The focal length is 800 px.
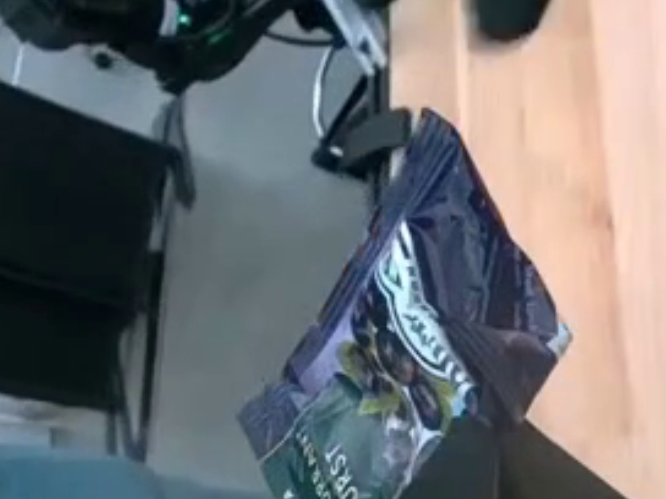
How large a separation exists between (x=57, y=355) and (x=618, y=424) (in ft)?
7.264

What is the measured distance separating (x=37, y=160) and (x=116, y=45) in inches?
68.18

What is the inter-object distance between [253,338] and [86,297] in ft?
2.011

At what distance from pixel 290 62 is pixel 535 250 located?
1939mm

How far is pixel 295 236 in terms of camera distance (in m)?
2.013

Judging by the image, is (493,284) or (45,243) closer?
(493,284)

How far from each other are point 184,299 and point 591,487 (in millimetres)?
2333

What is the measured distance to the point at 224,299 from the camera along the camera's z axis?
2.194 meters

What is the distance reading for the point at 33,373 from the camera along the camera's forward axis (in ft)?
7.520

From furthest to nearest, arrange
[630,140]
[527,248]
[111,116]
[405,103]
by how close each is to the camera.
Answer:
1. [111,116]
2. [405,103]
3. [527,248]
4. [630,140]

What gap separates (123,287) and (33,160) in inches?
17.06

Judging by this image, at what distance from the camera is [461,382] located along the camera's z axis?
113mm

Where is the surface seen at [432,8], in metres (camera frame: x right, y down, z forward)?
(0.066, -0.155, 0.522)

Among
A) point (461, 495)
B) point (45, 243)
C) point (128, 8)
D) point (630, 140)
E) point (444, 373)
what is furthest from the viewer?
point (45, 243)

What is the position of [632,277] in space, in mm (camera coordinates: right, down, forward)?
(139, 13, 354)

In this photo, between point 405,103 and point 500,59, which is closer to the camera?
point 500,59

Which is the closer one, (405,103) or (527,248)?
(527,248)

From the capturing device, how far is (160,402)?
91.12 inches

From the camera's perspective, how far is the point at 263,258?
2.108 m

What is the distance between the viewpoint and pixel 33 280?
7.424 ft

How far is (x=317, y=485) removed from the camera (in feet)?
0.431

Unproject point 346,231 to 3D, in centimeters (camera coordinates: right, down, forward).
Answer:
(3.6, -4.0, 185.2)

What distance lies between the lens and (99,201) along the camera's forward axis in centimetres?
243.6
